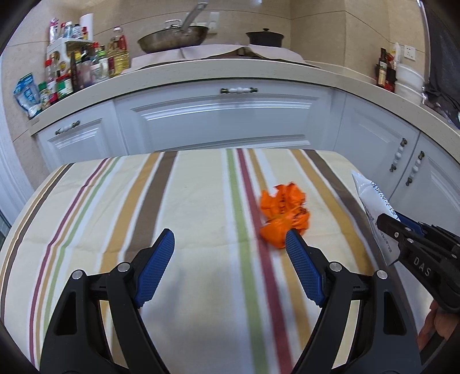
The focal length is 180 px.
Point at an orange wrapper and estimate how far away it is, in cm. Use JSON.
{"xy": [283, 214], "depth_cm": 16.6}
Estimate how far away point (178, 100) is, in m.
0.472
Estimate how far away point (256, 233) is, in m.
0.190
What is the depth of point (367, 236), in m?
0.171
